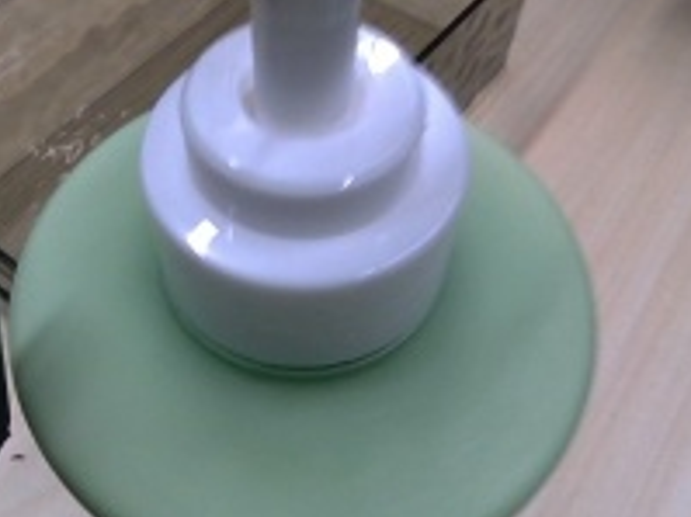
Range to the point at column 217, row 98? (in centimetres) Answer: Estimated at 7.6 cm.
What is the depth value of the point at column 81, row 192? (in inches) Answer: The depth is 4.2 in.
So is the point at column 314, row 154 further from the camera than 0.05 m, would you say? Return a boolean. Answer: true
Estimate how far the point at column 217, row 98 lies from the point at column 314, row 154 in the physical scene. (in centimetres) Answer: Estimated: 1.2 cm.
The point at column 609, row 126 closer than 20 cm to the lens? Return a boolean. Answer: false
